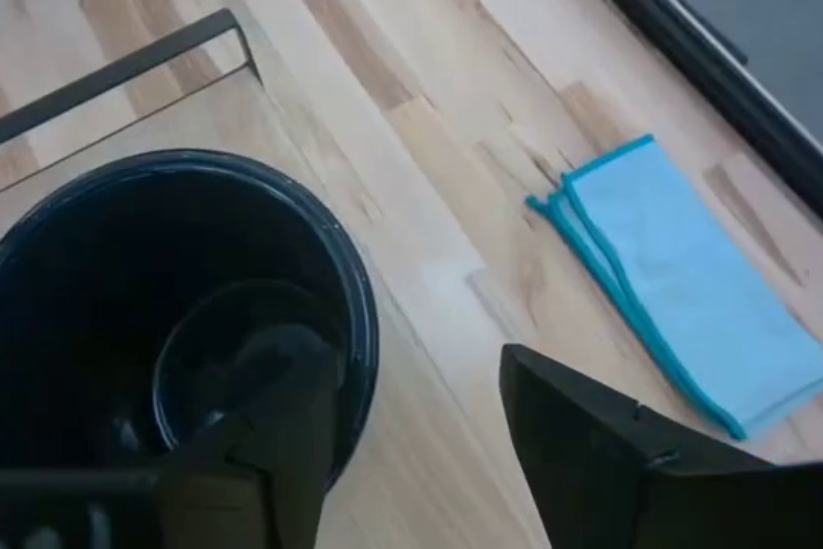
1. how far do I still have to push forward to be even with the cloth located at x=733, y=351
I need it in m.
Approx. 0.18 m
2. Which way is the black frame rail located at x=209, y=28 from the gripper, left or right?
Left
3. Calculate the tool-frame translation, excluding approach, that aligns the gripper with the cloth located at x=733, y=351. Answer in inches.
9 in to the right; 4 in down
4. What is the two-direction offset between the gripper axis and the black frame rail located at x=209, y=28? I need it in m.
0.08 m to the left; 0.08 m up
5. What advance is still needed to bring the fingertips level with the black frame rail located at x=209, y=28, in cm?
Approx. 14 cm
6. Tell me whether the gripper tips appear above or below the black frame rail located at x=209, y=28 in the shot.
Below
